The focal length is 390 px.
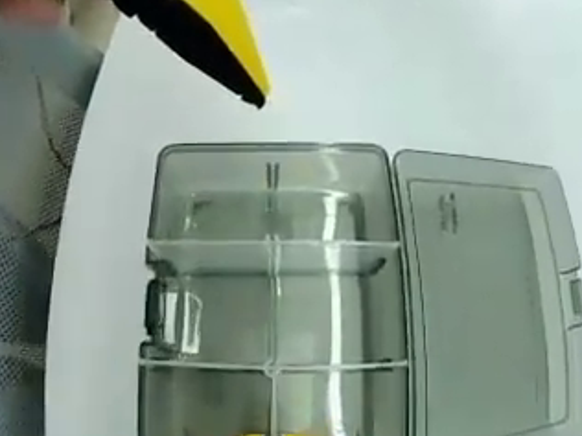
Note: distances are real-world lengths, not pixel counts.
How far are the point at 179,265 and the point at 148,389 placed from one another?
0.069 m

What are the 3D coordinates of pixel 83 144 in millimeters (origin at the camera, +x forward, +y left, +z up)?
(245, 145, 56)

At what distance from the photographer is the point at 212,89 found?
26.7 centimetres

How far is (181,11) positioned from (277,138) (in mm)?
149

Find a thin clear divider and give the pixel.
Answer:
(271, 414)

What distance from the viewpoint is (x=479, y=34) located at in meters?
0.317

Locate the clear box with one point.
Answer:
(271,309)

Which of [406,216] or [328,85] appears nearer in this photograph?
[406,216]

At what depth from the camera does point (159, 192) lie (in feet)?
0.595

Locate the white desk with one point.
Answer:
(468, 19)

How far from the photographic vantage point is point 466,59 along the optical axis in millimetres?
298

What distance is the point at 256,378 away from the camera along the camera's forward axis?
19.1cm

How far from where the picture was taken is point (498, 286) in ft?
0.641

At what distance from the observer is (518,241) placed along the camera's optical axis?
0.206 metres

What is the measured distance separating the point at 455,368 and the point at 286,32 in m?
0.272

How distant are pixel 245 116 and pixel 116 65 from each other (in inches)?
4.95

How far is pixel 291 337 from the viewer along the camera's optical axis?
0.201m

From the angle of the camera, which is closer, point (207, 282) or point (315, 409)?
point (315, 409)

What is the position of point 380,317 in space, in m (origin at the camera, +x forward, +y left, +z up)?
(0.192, -0.047, -0.050)
